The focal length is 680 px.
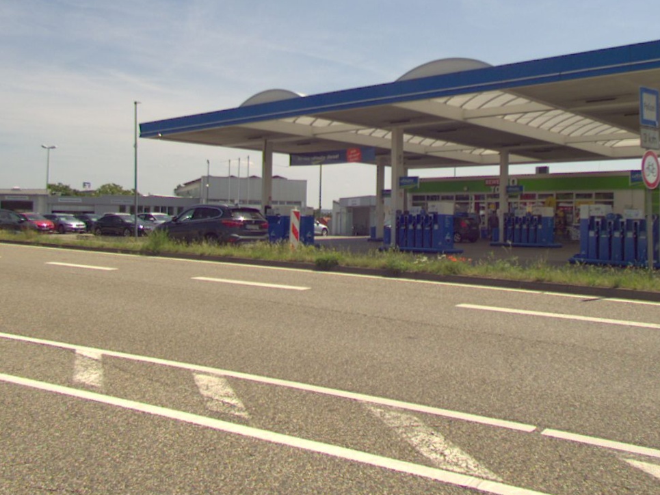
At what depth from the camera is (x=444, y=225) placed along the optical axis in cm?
2596

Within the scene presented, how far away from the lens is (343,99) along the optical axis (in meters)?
23.2

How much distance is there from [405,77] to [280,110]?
570cm

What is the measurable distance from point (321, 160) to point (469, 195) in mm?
15142

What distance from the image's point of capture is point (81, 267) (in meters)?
15.4

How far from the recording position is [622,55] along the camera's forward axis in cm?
1672

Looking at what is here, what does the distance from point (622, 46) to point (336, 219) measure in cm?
5044

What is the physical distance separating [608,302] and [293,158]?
79.6 feet

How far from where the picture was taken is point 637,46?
1645 cm

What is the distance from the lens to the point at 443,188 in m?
44.5

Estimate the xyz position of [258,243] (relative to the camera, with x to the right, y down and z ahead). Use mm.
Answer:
(-1809, -107, 17430)

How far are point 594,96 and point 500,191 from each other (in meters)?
13.6

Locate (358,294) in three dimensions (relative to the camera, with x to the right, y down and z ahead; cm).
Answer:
(43, 68, 1041)

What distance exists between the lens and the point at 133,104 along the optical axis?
134ft

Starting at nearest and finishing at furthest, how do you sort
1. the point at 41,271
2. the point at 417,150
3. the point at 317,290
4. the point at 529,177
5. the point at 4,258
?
the point at 317,290
the point at 41,271
the point at 4,258
the point at 417,150
the point at 529,177

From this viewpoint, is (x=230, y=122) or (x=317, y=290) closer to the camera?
(x=317, y=290)

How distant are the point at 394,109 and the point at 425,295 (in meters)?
14.4

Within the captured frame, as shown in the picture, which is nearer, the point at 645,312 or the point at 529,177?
the point at 645,312

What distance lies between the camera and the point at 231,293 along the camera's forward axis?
10743 millimetres

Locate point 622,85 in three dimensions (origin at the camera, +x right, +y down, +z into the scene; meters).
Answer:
(8.29, -4.45, 18.92)

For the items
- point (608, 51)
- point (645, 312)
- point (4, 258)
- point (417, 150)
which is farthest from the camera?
point (417, 150)

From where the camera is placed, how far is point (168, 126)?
3058 centimetres

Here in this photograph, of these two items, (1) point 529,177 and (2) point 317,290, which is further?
(1) point 529,177
